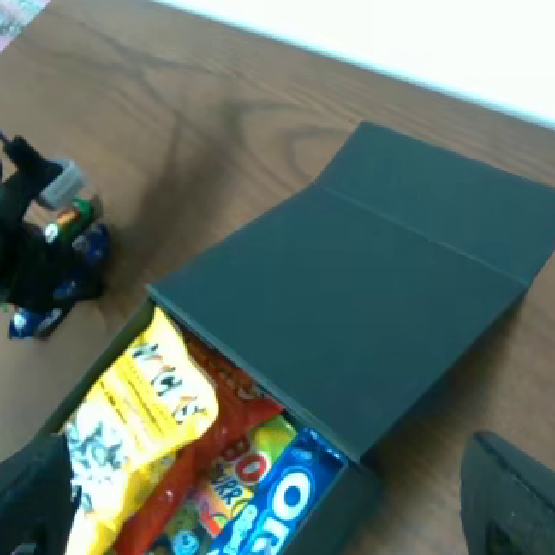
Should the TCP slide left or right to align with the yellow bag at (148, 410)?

left

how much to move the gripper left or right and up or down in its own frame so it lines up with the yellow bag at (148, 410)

left 7.3cm, down 15.8cm

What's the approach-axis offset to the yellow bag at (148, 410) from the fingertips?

21.7cm

